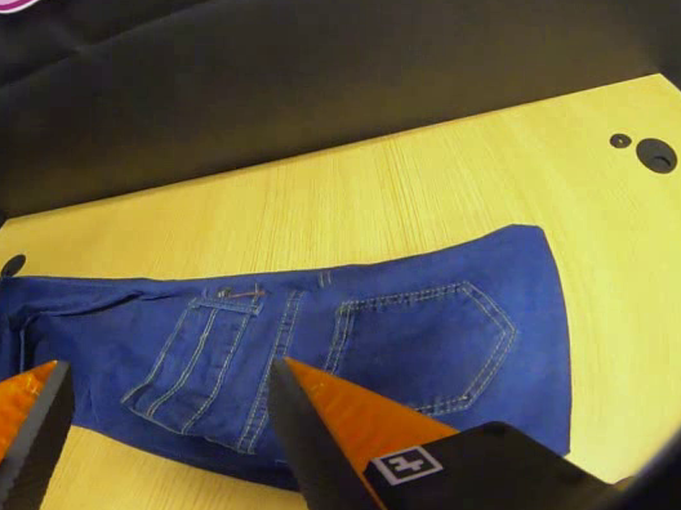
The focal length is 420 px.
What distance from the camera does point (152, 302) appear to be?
0.364 meters

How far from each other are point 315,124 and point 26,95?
0.328 m

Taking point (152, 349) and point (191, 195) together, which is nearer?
point (152, 349)

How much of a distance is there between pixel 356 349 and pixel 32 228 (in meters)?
0.602

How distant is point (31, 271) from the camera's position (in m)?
0.495

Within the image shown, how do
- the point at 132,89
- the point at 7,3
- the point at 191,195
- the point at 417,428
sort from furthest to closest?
the point at 191,195
the point at 132,89
the point at 7,3
the point at 417,428

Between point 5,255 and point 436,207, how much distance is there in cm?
67.4

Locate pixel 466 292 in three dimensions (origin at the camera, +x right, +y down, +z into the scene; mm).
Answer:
(94, 33, 292)

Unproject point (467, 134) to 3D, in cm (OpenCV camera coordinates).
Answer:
(16.3, -14.7, 46.5)

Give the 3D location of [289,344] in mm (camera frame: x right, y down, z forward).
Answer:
(-33, 75, 299)

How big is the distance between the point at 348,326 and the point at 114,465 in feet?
0.740

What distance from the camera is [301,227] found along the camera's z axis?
44.4 cm

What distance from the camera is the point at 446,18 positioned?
321 millimetres

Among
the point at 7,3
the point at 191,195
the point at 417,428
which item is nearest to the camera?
the point at 417,428

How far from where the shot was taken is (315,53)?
344 mm

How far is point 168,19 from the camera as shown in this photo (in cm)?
27.3

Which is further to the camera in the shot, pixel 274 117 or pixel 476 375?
pixel 274 117

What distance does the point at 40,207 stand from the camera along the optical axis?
540 millimetres

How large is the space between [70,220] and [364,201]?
45.6cm

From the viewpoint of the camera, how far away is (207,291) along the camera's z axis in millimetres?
364

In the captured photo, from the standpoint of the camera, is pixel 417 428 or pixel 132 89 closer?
pixel 417 428

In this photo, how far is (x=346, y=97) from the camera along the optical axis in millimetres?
412

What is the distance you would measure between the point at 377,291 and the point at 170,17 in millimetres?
307
